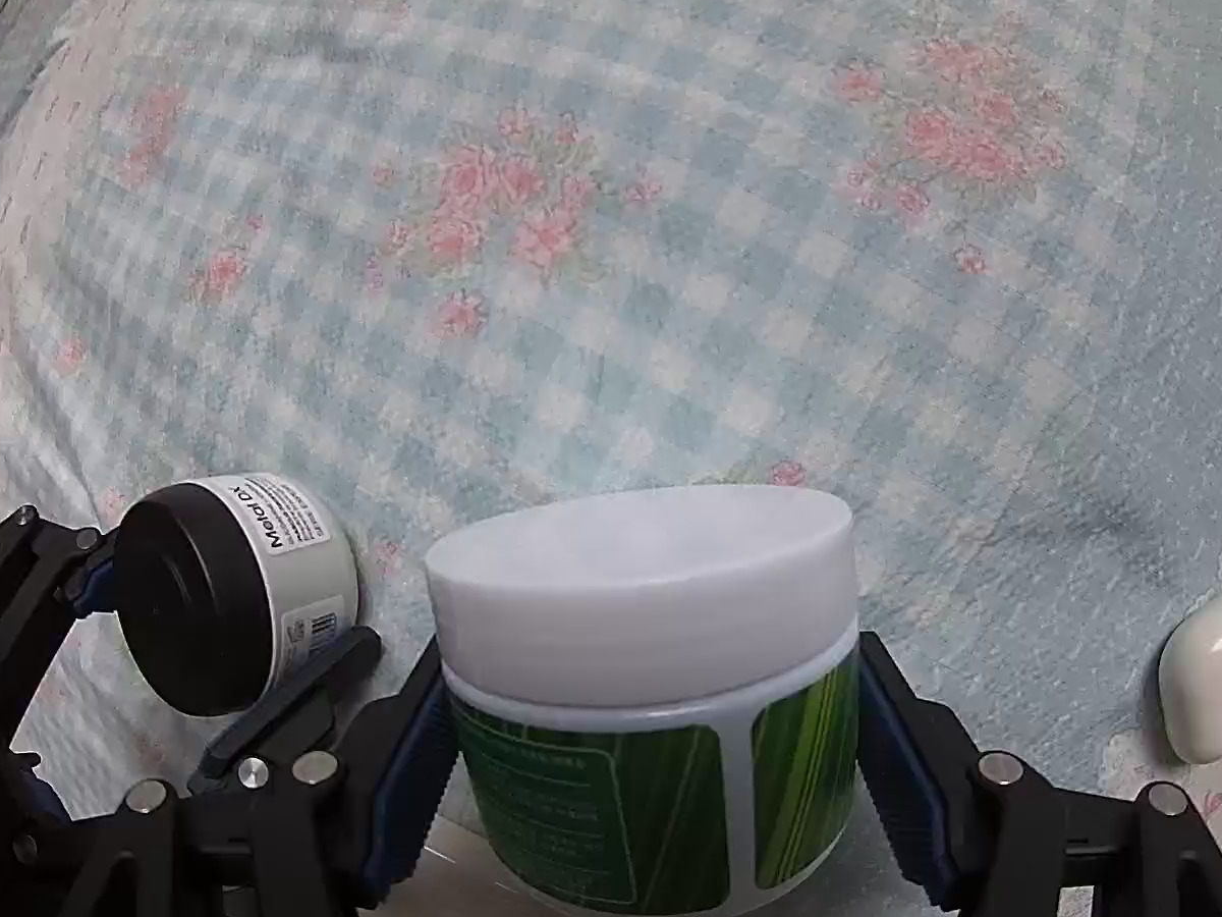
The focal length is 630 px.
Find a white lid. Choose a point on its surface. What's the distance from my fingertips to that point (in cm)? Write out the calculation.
Where the fingertips would meet: at (658, 653), depth ≈ 12.9 cm
White lid: at (654, 596), depth ≈ 6.9 cm
Ahead = object depth - fingertip depth = 6.9 - 12.9 = -6.0 cm
Right of the fingertips ≈ -0.1 cm
Down from the fingertips ≈ -2.4 cm
Distance = √(ahead² + right² + down²) = √((-6.0)² + (-0.1)² + (-2.4)²) = 6.5 cm
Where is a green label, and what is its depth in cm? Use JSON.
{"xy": [609, 821], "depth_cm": 7.2}
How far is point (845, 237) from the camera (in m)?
0.118
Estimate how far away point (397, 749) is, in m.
0.080
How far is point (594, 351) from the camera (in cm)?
12.9
